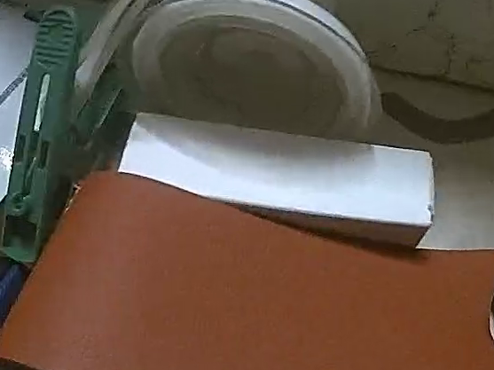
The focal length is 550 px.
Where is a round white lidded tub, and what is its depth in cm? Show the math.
Position in the image: (256, 65)
Opposite edges: (136, 36), (372, 71)
Apparent size = sqrt((372 - 136)^2 + (71 - 36)^2) = 239 px
Real size ≈ 4.8 cm
Distance = focal length * real size / apparent size = 550 * 4.8 / 239 = 11.0 cm
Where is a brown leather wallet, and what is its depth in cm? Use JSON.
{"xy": [256, 340], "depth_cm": 8.7}
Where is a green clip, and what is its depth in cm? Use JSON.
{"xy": [39, 136], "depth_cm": 10.3}
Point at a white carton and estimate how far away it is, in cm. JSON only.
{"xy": [283, 176], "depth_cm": 10.9}
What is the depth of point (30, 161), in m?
0.102
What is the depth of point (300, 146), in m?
0.114
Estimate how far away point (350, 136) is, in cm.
11.5
